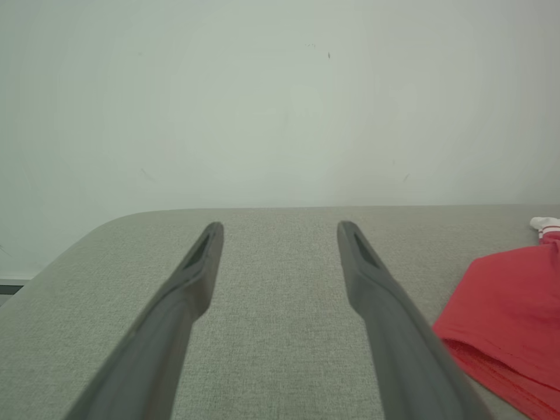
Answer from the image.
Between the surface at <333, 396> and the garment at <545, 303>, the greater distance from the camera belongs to the garment at <545, 303>.
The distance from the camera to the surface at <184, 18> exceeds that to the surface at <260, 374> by 31 centimeters.
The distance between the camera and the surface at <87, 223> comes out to 70 centimeters.
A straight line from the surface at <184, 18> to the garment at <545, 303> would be 67 centimeters long.
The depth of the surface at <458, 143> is 61 centimeters.
